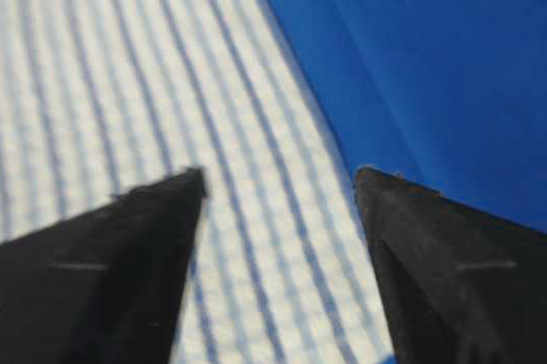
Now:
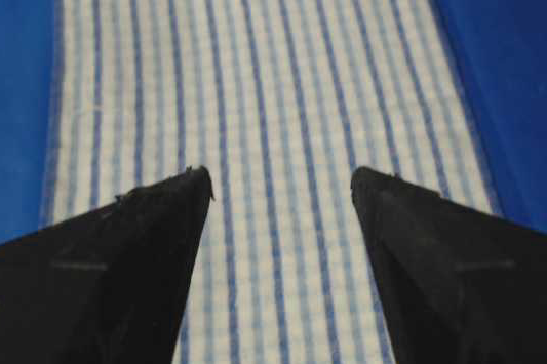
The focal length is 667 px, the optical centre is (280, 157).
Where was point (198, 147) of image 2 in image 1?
[10, 121]
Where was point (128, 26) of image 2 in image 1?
out of view
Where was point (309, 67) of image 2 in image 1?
[137, 11]
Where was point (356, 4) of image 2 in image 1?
out of view
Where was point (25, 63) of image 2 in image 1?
out of view
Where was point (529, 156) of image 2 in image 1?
[396, 71]
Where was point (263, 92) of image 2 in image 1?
[84, 48]
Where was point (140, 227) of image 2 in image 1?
on the gripper
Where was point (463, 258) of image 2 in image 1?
on the gripper
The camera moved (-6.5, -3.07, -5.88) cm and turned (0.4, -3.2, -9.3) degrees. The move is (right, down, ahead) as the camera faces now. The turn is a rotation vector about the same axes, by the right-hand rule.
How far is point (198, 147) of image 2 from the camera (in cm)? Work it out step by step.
Match in image 1: (10, 121)
Lens distortion: small
With the camera's turn undone = (10, 121) rotated by (-0.4, 3.2, 9.3) degrees = (61, 87)
Disparity in x = 61 - 198 = -137 px
Pixels from centre = 61 - 280 = -219 px
Depth = (focal length * move right - pixels from centre * move ahead) / disparity = (667 * (-6.5) - (-219) * (-5.88)) / (-137) = (-4335.5 - 1287.72) / (-137) = -5623.22 / (-137) = 41.0 cm
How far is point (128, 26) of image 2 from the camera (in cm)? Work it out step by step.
Match in image 1: out of view, so can't triangulate
Estimated depth ~ 45.8 cm
